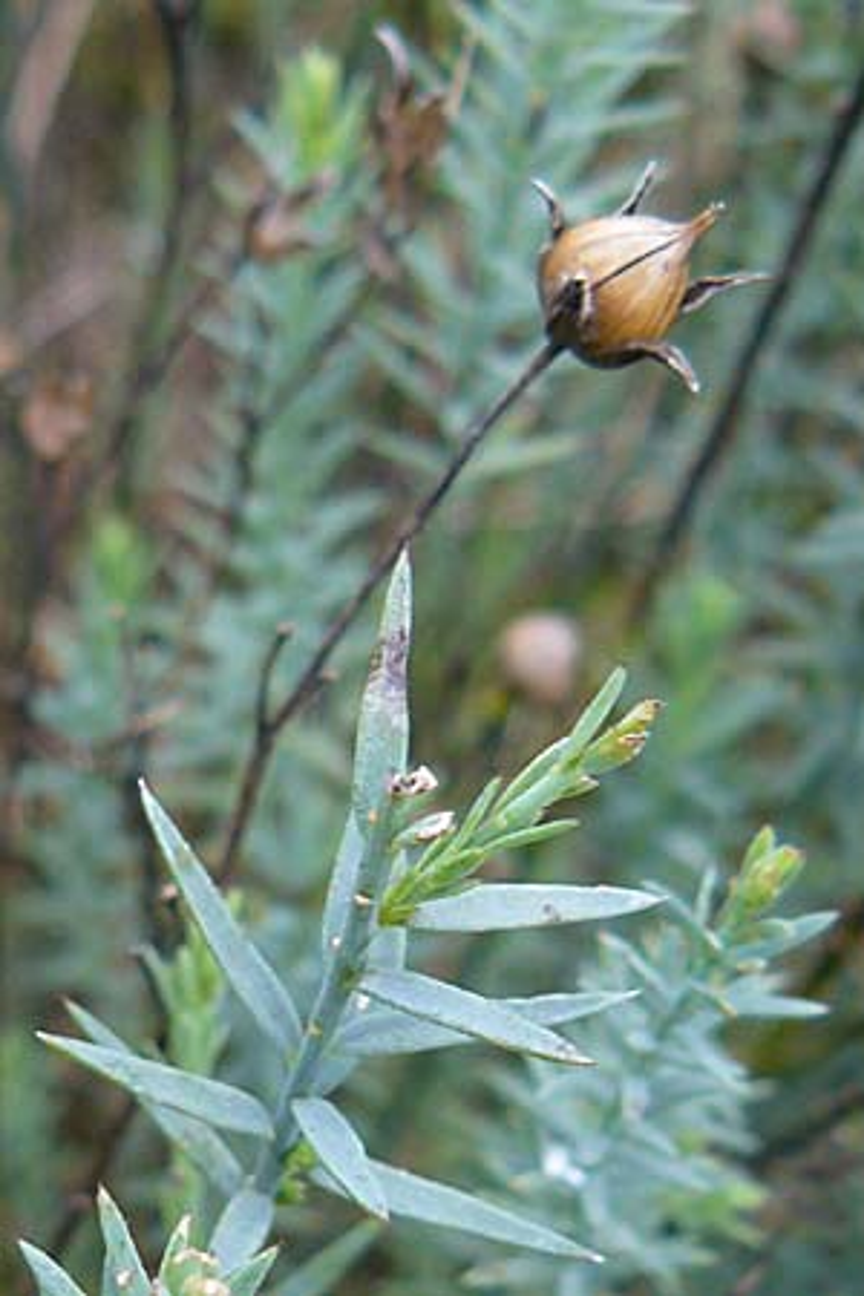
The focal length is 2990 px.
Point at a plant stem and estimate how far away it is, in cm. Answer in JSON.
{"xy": [355, 609], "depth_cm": 16.2}
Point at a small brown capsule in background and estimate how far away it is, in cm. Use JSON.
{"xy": [623, 283], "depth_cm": 14.9}
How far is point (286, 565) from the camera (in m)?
0.222
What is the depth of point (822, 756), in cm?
22.6
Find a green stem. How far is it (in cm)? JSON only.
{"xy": [332, 992], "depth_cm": 13.1}
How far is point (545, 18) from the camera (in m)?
0.199
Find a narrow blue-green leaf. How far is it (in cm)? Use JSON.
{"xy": [375, 747], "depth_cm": 12.5}
